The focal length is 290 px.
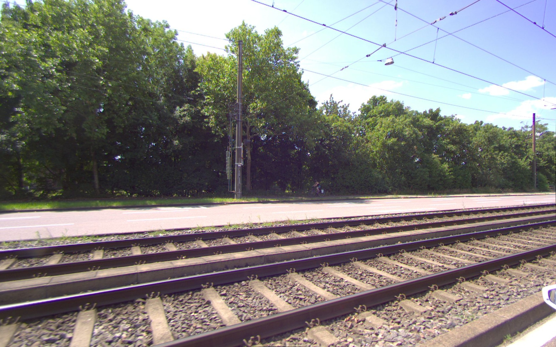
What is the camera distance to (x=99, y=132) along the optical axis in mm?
18921

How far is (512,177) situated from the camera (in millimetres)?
42936

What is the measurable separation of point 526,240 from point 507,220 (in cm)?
336

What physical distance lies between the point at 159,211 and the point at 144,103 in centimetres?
1399

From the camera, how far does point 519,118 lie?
164ft

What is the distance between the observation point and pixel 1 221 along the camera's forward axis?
30.4 ft

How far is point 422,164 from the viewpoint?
116ft

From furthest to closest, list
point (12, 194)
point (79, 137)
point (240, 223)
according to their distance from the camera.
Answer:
point (79, 137) > point (12, 194) > point (240, 223)

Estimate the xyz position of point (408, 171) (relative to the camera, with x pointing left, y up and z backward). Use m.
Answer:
(-15.74, 0.44, -34.94)

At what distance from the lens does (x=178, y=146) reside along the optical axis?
76.8 ft

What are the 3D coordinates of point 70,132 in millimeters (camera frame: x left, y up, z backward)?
(13615, 2701, -18544)

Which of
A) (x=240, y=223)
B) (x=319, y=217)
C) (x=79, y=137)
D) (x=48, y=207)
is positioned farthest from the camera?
(x=79, y=137)

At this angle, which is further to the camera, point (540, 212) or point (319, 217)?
point (540, 212)

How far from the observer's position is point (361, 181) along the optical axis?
1243 inches

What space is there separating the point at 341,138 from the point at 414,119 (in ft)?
40.6

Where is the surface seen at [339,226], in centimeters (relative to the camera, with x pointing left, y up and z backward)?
(-179, -147, -856)

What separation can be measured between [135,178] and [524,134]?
62.5m

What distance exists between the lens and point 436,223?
344 inches

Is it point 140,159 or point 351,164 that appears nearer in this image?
point 140,159

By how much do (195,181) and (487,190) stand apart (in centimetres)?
3317

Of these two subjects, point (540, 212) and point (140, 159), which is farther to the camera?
point (140, 159)

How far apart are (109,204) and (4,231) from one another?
911cm

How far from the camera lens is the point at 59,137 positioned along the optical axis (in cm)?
2159
